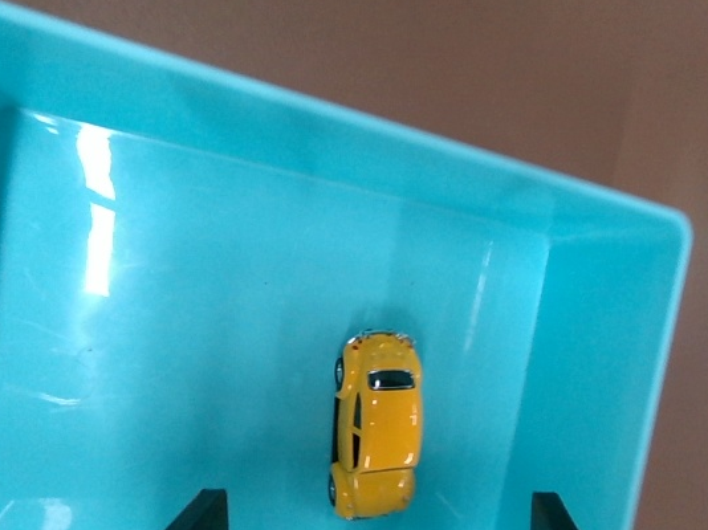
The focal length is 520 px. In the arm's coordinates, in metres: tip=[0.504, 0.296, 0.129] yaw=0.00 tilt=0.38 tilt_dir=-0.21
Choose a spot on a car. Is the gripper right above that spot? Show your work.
Car: pixel (378, 411)
Going straight down, the gripper lands at: (314, 395)
Gap right in the picture ≈ 0.024 m
Gap up in the picture ≈ 0.000 m
Picture right, in the arm's axes = (cos(yaw), sin(yaw)) = (cos(0.00), sin(0.00)) = (1.000, 0.000)
Picture up, in the arm's axes = (-sin(yaw), cos(yaw)) = (0.000, 1.000)
Move = gap right * picture right + gap up * picture up = 0.024 * (1.000, 0.000) + 0.000 * (0.000, 1.000) = (0.024, 0.000) m
Goal = tip + move = (0.504, 0.296) + (0.024, 0.000) = (0.528, 0.296) m
Distance to move = sqrt(0.024^2 + 0.000^2) = 0.024 m
Lined up (within 0.02 m)? 0.024 >= 0.02, so no
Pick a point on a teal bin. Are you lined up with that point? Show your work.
Teal bin: pixel (199, 225)
Going straight down, the gripper lands at: (314, 395)
Gap right in the picture ≈ -0.048 m
Gap up in the picture ≈ 0.089 m
Picture right, in the arm's axes = (cos(yaw), sin(yaw)) = (cos(0.00), sin(0.00)) = (1.000, 0.000)
Picture up, in the arm's axes = (-sin(yaw), cos(yaw)) = (0.000, 1.000)
Move = gap right * picture right + gap up * picture up = -0.048 * (1.000, 0.000) + 0.089 * (0.000, 1.000) = (-0.048, 0.089) m
Goal = tip + move = (0.504, 0.296) + (-0.048, 0.089) = (0.456, 0.385) m
Distance to move = sqrt((-0.048)^2 + 0.089^2) = 0.101 m
Lined up (within 0.02 m)? 0.101 >= 0.02, so no
